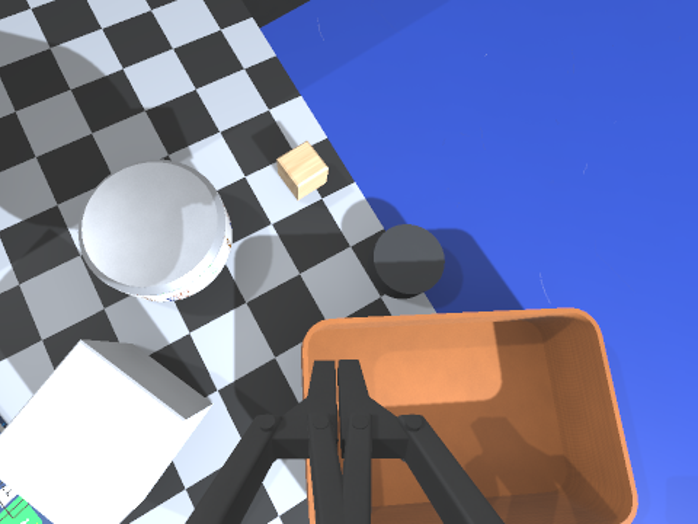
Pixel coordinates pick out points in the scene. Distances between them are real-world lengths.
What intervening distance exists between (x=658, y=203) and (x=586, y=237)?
0.068m

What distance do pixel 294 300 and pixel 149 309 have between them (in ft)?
0.306

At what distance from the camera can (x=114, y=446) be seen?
0.163 m

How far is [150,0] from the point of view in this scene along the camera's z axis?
0.955 ft

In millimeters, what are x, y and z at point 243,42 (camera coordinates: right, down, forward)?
(-84, -170, 294)

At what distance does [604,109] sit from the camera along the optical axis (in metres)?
0.326

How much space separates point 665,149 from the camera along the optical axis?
324mm

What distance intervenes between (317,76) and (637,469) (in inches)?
13.59

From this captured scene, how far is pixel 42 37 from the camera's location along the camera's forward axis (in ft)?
0.889

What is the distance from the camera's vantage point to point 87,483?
0.517ft

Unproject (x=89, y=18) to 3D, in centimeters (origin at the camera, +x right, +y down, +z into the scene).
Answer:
(-20.1, -18.7, 28.0)

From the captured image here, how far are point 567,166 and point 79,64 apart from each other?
1.228 feet

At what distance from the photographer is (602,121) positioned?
1.058 feet

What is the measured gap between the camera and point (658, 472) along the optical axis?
262 mm
